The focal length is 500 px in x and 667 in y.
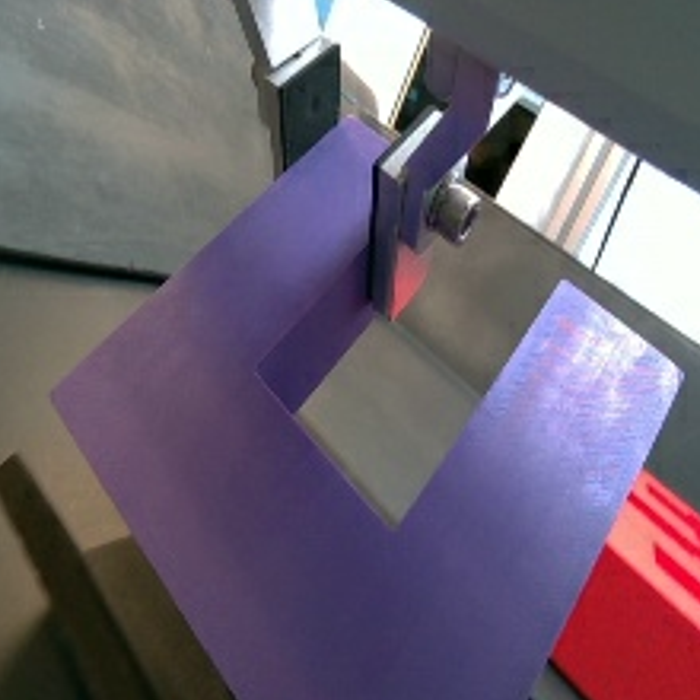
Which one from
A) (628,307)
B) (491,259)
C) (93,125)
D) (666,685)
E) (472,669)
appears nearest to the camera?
(472,669)

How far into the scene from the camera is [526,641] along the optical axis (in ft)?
0.41

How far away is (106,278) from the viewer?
10.98 inches

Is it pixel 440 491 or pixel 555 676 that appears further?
pixel 555 676

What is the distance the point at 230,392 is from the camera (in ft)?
0.51

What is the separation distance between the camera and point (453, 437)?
410 mm

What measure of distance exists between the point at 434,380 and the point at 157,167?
30.5cm

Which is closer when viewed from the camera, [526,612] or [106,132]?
[526,612]

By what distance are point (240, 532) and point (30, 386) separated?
105 mm

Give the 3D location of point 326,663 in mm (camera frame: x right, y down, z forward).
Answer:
(-6, 58, 123)

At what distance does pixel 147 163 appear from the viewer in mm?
311

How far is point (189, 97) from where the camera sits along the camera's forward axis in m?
0.36

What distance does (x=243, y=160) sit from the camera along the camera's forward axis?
1.317ft

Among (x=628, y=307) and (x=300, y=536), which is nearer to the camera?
(x=300, y=536)

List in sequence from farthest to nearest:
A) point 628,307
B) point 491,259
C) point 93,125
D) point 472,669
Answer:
point 491,259, point 628,307, point 93,125, point 472,669

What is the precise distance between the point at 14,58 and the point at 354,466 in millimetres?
242

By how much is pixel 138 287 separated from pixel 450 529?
0.23 metres

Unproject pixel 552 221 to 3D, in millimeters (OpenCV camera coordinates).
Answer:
(237, -114, 596)

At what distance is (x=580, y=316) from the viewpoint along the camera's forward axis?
0.17 meters

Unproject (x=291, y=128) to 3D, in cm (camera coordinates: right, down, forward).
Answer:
(-2.3, -6.6, 19.5)

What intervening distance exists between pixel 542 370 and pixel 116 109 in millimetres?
272

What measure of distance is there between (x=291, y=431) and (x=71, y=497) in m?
0.07

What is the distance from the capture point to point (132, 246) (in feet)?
0.95
